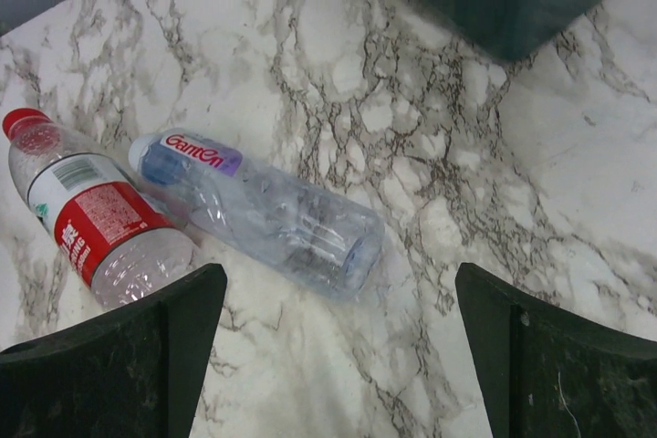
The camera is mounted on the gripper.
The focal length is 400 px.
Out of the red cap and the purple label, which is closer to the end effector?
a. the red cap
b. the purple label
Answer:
b
